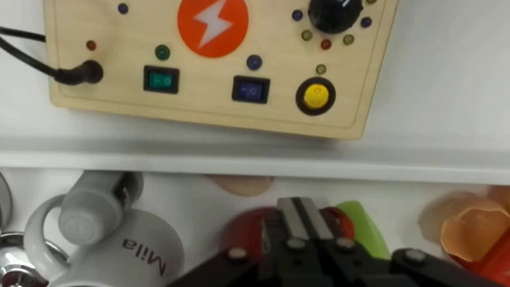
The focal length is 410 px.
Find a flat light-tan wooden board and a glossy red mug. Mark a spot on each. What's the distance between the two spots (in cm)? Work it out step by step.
Flat light-tan wooden board: at (210, 72), depth ≈ 23.6 cm
Glossy red mug: at (246, 228), depth ≈ 28.7 cm
Offset across the image ≈ 9.9 cm
Depth offset = 28.7 - 23.6 = 5.1 cm
Total distance = sqrt(offset across the image^2 + depth offset^2) = sqrt(9.9^2 + 5.1^2) = 11.1 cm
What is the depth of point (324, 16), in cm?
21.3
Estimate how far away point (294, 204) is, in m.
0.161
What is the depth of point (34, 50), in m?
0.265
